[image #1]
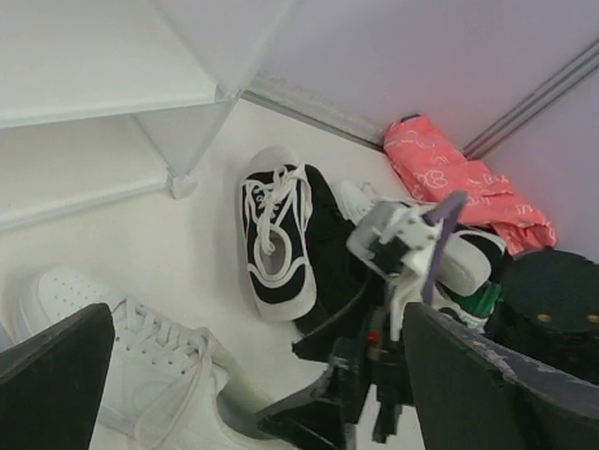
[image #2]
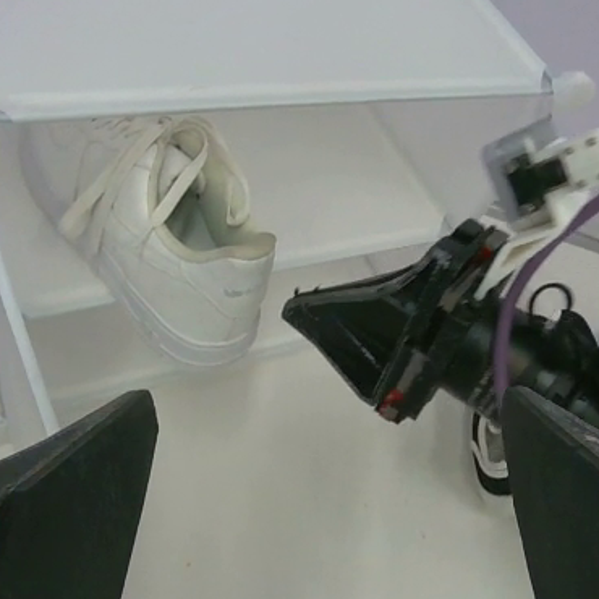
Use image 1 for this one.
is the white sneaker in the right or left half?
Left.
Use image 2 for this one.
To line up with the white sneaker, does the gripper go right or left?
Left.
